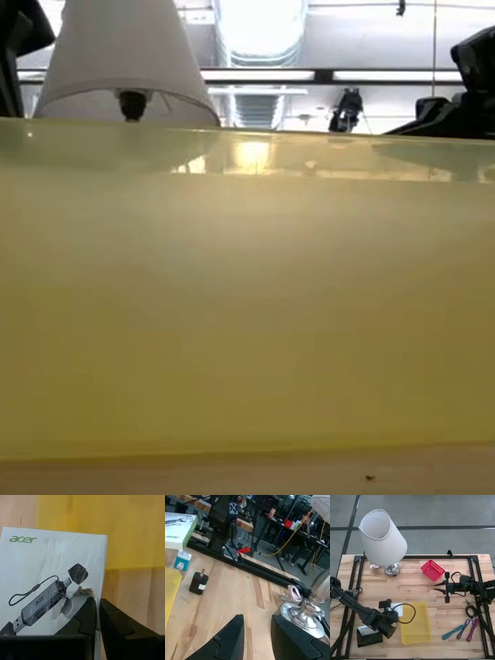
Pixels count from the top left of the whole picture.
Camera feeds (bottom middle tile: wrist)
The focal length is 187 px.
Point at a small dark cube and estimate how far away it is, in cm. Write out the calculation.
Position in the image: (197, 581)
Edge pixels: (195, 593), (203, 569)
Size in pixels = √((203 − 195)² + (593 − 569)²) = 25 px
Real size ≈ 5.7 cm
Depth = focal length × real size / size in pixels = 187 × 5.7 / 25 = 42.6 cm
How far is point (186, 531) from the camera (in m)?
0.298
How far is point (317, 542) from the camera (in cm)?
388.9
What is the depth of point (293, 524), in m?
3.753
